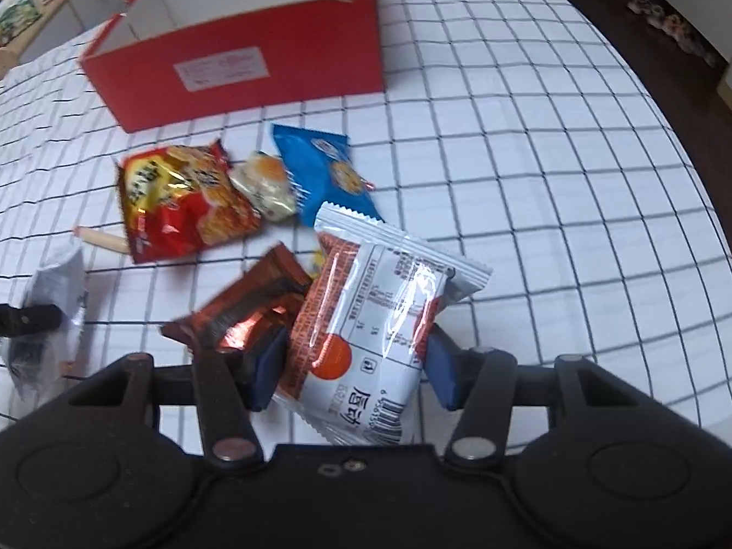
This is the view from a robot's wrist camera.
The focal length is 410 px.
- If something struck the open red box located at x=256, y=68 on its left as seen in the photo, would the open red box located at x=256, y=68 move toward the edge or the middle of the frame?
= the middle
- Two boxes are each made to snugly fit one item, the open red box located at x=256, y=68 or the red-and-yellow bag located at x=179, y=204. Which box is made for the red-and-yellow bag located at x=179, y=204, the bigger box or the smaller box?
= the smaller box
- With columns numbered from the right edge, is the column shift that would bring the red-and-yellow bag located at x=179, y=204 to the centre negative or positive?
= negative
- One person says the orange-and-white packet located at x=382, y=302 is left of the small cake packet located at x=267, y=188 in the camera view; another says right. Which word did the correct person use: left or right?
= right
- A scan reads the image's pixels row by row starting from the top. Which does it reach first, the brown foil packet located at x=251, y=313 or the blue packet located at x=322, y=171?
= the blue packet
